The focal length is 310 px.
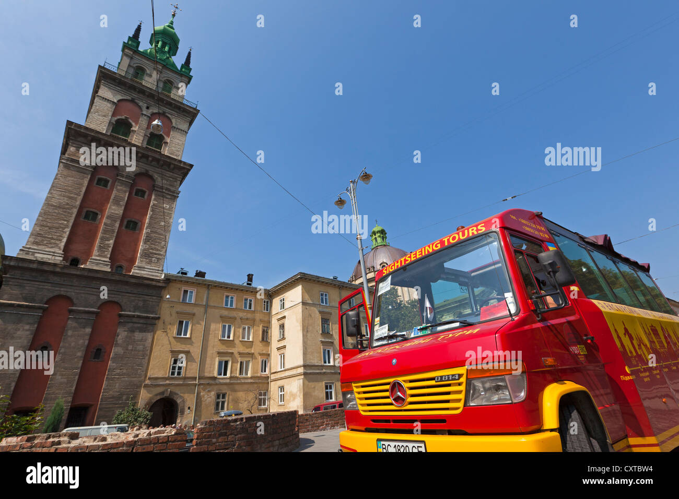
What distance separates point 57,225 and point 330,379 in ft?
83.8

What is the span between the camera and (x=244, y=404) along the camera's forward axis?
28.4 m

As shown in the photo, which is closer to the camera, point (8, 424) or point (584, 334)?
point (584, 334)

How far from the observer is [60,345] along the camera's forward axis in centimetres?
2044

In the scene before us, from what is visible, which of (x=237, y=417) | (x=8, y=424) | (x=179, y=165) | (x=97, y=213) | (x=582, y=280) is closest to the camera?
(x=582, y=280)

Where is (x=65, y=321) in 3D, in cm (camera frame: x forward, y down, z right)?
(2112, 495, -1889)

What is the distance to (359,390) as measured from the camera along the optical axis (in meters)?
4.48

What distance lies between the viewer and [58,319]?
20938 mm

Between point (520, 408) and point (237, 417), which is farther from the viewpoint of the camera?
point (237, 417)

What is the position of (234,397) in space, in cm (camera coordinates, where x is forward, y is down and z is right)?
(2811, 1364, -961)

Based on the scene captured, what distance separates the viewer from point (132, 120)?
2958cm

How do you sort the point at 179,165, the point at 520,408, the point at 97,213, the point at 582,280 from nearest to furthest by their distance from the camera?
the point at 520,408, the point at 582,280, the point at 97,213, the point at 179,165

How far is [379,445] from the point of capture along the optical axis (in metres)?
3.71

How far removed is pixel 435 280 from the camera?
16.1ft

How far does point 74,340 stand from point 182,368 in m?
8.12

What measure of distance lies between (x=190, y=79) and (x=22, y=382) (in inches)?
1359

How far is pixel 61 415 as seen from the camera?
61.3 feet

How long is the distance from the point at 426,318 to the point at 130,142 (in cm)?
3255

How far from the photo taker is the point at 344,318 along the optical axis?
23.0 feet

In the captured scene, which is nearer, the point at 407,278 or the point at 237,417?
the point at 407,278

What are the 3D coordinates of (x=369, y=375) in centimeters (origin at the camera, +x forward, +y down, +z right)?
(425, 174, 41)

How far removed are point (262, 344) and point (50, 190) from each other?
22.0 m

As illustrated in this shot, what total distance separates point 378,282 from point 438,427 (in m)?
3.00
